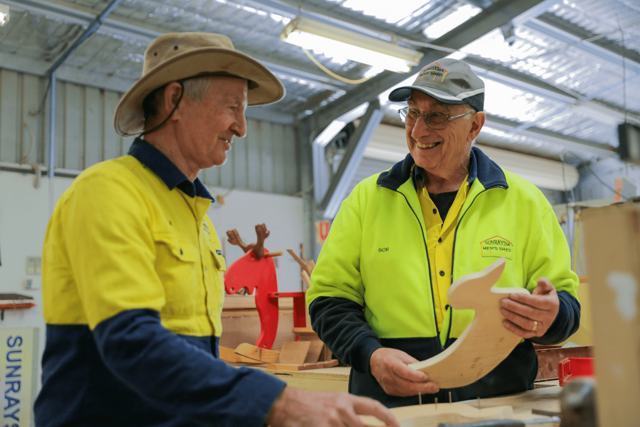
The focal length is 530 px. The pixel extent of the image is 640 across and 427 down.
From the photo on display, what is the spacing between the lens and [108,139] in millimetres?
6086

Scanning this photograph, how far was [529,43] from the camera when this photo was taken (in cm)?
564

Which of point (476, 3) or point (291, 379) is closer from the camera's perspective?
point (291, 379)

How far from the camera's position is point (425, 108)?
171cm

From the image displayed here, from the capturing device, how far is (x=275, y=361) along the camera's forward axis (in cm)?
311

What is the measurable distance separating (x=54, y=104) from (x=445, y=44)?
4168 millimetres

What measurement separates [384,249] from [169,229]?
71 centimetres

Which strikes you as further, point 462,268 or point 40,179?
point 40,179

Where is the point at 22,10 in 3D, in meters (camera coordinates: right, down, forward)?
(-2.74, -1.86, 4.84)

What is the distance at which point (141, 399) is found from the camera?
1.02m

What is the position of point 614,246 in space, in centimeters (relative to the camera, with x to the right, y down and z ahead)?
(39, 4, 70)

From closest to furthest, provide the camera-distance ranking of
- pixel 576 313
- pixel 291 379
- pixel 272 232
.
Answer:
pixel 576 313 < pixel 291 379 < pixel 272 232

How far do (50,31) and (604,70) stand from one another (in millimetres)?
6334

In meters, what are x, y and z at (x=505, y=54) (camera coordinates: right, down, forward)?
(2.02, -1.73, 5.71)

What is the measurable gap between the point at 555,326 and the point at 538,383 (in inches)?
22.2

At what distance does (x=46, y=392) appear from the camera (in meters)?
1.01

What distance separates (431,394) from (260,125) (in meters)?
6.32

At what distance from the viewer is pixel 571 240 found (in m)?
4.64

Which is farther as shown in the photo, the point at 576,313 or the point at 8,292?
the point at 8,292

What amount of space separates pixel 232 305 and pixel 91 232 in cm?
254

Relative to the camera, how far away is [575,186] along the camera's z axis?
392 inches

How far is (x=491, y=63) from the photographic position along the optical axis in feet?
19.4

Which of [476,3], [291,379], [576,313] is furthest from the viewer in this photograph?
[476,3]
